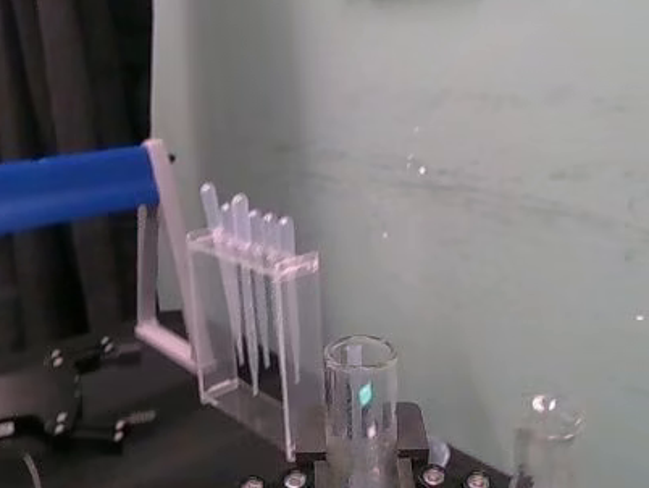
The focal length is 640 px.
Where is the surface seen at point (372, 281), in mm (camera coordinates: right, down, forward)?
(79, 62, 1071)

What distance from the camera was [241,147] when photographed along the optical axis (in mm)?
1305

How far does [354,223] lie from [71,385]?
640 mm

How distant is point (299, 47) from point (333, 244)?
1.151 ft

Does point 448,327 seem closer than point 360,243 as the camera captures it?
Yes

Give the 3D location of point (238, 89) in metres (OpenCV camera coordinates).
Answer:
(-0.175, -0.313, 1.270)

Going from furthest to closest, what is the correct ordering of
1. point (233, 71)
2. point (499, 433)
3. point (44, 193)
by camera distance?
point (233, 71)
point (499, 433)
point (44, 193)

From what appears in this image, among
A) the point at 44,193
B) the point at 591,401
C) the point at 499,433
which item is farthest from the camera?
the point at 499,433

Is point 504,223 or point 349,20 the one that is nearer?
point 504,223

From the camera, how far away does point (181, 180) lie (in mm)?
1548

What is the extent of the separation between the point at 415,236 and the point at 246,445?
451mm

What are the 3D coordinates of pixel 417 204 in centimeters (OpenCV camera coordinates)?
(13.9, -6.0, 95.1)

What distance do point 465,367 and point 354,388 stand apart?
2.752 feet

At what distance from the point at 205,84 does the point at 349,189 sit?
1.627ft

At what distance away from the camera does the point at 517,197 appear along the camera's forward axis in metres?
0.813

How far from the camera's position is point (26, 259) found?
1.136m

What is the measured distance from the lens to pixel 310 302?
594mm

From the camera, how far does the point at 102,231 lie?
1.027 metres

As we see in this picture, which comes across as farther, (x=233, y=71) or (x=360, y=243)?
(x=233, y=71)

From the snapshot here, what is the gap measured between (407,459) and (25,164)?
623 mm

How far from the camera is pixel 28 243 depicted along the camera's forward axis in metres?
1.128

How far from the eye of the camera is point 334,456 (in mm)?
154

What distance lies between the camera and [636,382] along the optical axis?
0.746 metres
